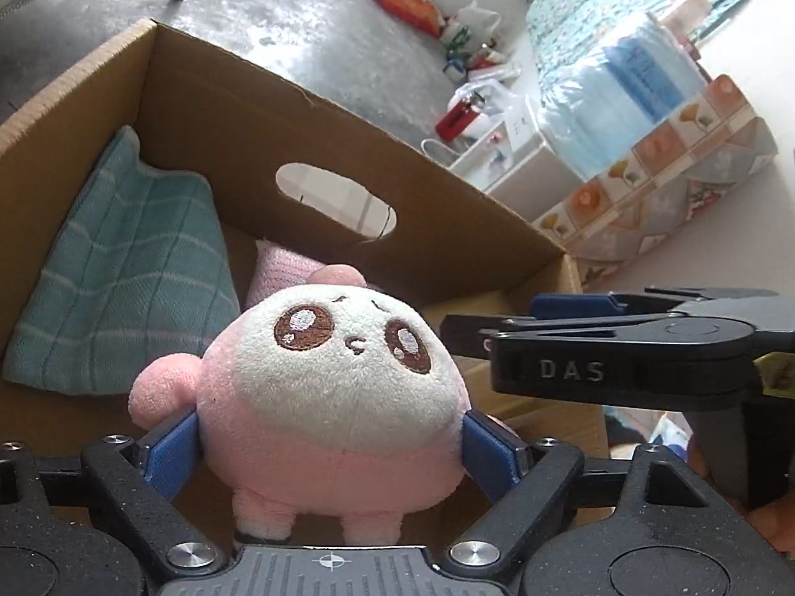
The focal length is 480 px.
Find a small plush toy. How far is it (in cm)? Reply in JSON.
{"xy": [330, 400], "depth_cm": 11.6}
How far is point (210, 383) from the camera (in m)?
0.13
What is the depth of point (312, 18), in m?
1.43
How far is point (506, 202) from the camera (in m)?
1.05
